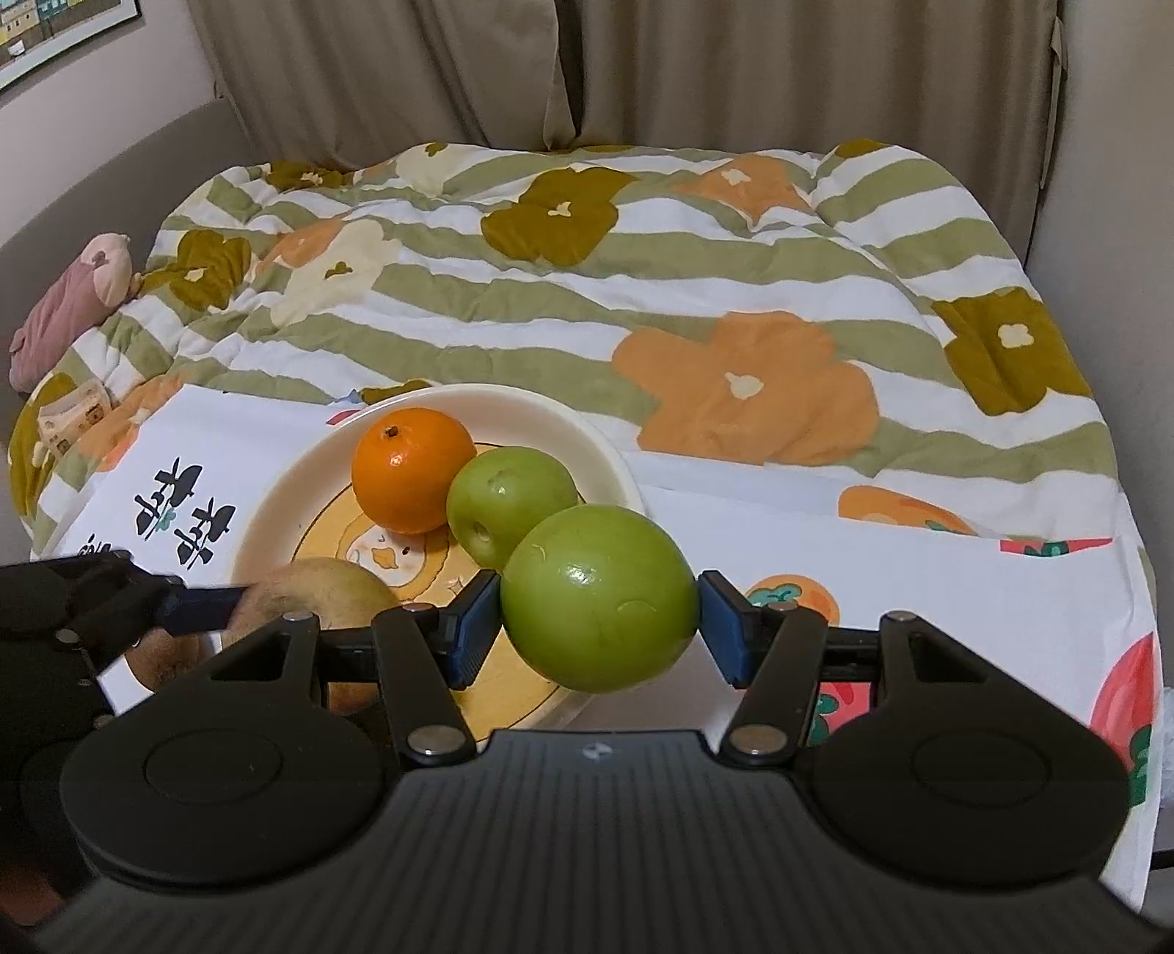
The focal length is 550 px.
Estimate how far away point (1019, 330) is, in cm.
52.0
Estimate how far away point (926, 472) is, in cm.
44.8
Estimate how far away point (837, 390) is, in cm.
51.9
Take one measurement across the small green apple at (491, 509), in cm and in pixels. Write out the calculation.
True size ≈ 5.5 cm
Opposite edges: (456, 540), (553, 457)
Apparent size = sqrt((553 - 456)^2 + (540 - 457)^2) = 128 px
